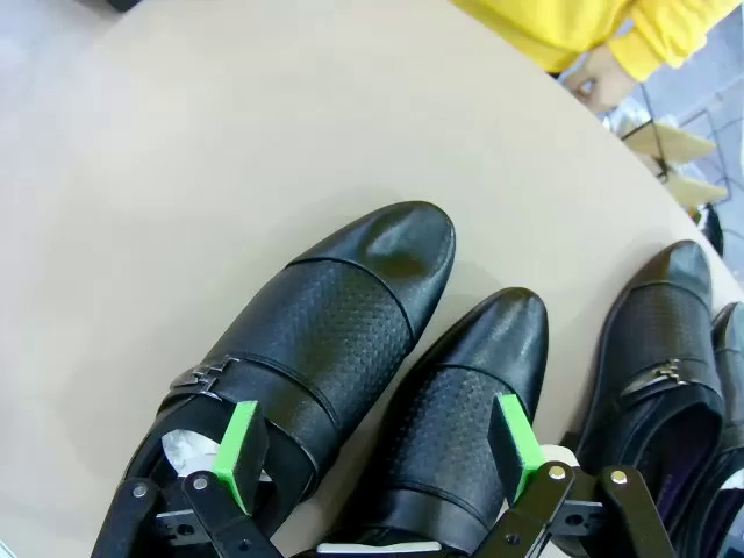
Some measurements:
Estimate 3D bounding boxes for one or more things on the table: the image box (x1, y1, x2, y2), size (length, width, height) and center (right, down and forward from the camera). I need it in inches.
1. black leather shoe: [126, 202, 455, 535], [7.6, 3.0, 4.1], [-0.8, 1.0, 8.1] in

